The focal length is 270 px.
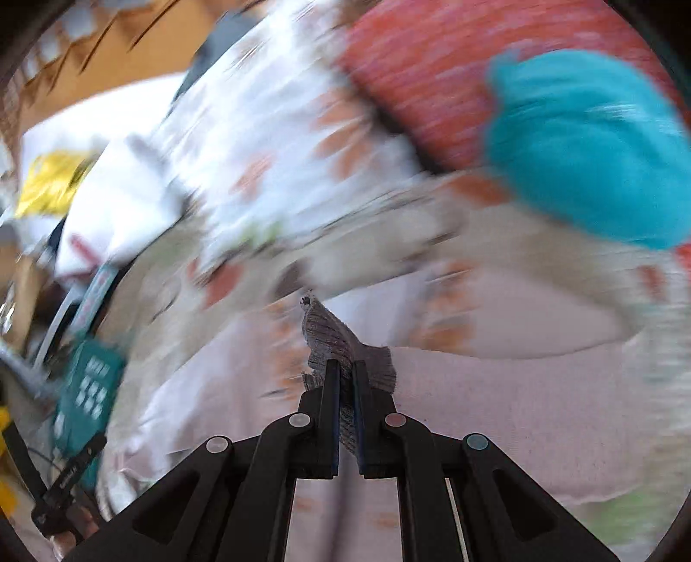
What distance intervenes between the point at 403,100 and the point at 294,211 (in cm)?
25.7

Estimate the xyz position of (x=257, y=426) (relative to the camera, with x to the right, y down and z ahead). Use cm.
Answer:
(-8.8, 13.5, 24.6)

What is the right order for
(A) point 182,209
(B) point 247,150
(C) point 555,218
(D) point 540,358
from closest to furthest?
(D) point 540,358
(C) point 555,218
(B) point 247,150
(A) point 182,209

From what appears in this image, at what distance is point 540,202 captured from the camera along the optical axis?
0.251 metres

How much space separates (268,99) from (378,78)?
0.563 ft

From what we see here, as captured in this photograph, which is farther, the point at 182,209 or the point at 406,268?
the point at 182,209

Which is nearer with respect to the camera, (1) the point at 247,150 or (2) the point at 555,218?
(2) the point at 555,218

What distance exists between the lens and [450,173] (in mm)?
362

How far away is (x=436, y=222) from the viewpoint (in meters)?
0.306

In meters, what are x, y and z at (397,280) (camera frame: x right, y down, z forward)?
(0.059, -0.018, 0.273)

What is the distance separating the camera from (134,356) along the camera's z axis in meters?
0.400

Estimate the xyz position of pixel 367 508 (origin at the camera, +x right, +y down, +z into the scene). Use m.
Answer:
(0.021, 0.163, 0.158)

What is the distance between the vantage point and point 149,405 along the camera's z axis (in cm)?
31.3

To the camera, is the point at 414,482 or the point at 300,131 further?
the point at 300,131

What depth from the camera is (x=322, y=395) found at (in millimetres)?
98

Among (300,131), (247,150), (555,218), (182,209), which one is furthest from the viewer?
(182,209)

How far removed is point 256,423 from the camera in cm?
24.9

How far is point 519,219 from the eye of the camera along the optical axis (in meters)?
0.258

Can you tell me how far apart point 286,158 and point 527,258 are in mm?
341

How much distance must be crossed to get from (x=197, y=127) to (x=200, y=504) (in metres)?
0.523

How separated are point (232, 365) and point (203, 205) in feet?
1.005

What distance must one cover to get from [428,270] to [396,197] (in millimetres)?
155

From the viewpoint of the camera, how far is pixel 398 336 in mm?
237
